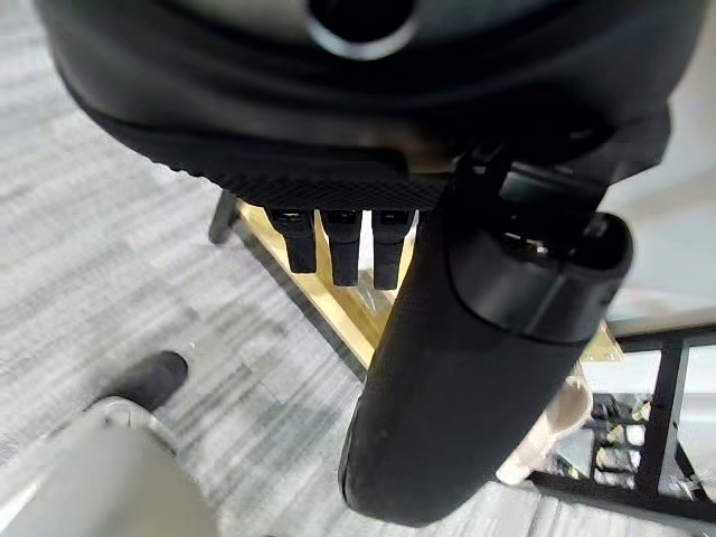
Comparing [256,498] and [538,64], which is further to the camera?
[256,498]

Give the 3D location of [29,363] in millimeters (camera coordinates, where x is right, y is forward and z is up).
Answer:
(-464, 453, -110)

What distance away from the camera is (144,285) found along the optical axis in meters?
0.540

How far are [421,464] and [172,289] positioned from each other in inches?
23.21

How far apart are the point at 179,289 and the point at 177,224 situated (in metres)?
0.113

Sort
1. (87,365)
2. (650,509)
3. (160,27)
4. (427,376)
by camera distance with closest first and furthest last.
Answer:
1. (160,27)
2. (427,376)
3. (650,509)
4. (87,365)

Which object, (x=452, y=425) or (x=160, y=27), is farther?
(x=452, y=425)

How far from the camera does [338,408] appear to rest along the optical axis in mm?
640

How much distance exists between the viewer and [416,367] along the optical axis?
63 millimetres

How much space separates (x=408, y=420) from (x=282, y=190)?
58mm

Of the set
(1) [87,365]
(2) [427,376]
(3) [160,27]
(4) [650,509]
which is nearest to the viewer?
(3) [160,27]

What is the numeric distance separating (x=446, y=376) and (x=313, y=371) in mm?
604

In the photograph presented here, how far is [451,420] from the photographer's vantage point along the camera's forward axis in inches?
2.58

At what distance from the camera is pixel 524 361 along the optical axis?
5.6cm

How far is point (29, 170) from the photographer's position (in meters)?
0.506

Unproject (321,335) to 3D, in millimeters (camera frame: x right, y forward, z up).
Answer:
(-100, 654, -104)

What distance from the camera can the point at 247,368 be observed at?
1.903 ft

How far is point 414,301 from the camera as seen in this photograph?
0.199 feet

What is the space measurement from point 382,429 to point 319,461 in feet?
2.007

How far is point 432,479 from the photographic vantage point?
0.076 meters

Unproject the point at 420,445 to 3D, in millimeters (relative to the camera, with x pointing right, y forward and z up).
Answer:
(10, 71, -35)

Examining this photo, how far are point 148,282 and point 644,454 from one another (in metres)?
0.726

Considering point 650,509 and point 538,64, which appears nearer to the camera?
point 538,64
